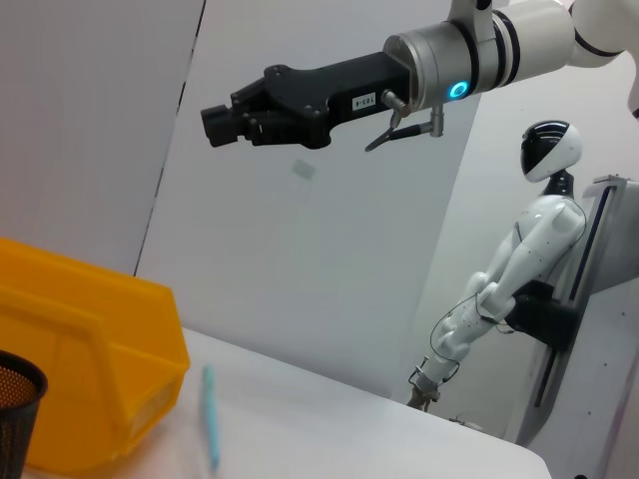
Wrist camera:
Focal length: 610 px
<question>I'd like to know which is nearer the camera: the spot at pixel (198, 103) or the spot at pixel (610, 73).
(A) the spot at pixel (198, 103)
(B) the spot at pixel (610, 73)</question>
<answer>(A)</answer>
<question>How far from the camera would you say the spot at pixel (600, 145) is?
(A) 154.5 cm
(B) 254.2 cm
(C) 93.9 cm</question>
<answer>(B)</answer>
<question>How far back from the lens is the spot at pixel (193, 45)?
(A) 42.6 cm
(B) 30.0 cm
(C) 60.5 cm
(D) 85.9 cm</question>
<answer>(D)</answer>
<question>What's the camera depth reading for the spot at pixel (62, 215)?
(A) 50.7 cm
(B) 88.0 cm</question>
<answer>(B)</answer>
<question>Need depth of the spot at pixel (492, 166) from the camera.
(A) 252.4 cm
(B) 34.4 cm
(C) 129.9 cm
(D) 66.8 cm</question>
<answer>(A)</answer>
